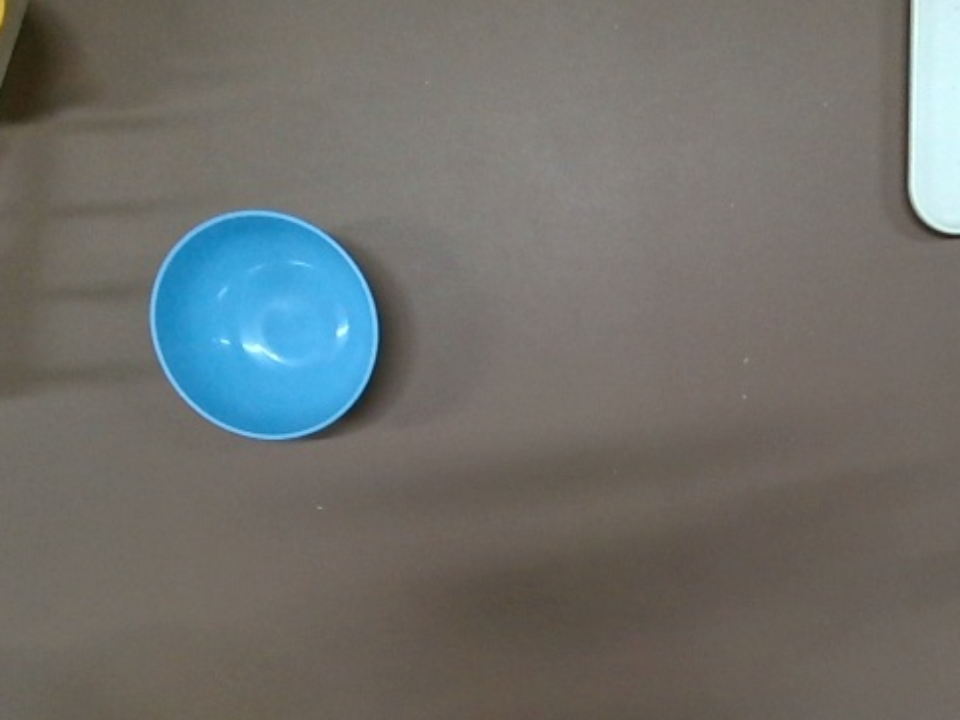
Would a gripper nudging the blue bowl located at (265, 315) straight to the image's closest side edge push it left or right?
left
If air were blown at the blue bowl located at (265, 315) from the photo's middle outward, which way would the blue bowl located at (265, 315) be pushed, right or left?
left
